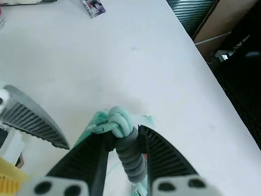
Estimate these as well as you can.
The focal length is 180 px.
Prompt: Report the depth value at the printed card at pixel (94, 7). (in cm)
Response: 46.5 cm from the camera.

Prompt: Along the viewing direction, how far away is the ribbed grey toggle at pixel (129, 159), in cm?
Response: Estimated at 12.8 cm.

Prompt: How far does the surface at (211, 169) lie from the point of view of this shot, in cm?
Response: Depth: 41.2 cm.

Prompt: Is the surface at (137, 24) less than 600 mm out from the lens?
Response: yes

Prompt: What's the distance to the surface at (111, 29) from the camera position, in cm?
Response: Roughly 46.8 cm from the viewpoint.

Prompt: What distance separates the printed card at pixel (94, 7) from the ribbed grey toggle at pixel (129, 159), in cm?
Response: Estimated: 44.3 cm.

